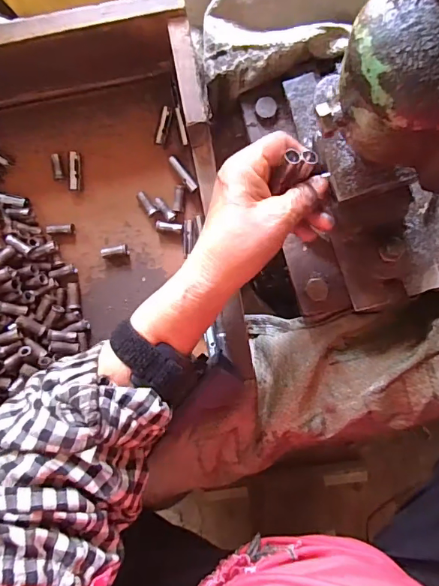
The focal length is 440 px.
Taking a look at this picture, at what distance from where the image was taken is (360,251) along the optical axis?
0.36 metres

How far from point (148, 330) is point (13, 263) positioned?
19.2cm

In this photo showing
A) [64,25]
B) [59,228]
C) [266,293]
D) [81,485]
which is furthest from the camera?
[266,293]

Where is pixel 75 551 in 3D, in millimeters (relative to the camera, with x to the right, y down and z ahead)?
(-89, 161, 286)

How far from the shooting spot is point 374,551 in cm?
39.6

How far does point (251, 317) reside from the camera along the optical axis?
1.539 ft

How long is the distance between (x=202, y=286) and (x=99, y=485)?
149 millimetres

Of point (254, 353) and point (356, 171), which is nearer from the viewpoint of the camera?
point (356, 171)

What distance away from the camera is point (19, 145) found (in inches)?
17.69

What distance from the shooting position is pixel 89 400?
0.948ft

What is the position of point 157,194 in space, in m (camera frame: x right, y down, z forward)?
(-0.058, -0.096, 0.426)

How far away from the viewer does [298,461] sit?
0.80 m

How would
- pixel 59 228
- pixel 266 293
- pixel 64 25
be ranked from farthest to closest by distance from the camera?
pixel 266 293 → pixel 59 228 → pixel 64 25

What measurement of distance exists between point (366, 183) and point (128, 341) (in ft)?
0.65

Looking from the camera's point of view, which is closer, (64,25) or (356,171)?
(356,171)

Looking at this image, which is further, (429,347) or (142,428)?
(429,347)

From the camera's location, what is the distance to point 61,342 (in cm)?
42.0

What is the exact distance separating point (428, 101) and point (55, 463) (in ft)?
0.94

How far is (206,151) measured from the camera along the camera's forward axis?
1.236ft

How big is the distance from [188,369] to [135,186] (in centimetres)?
19.6

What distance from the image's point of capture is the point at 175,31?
0.35 meters

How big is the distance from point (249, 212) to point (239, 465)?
0.876ft

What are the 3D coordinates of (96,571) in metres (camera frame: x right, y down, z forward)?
(-0.078, 0.178, 0.292)
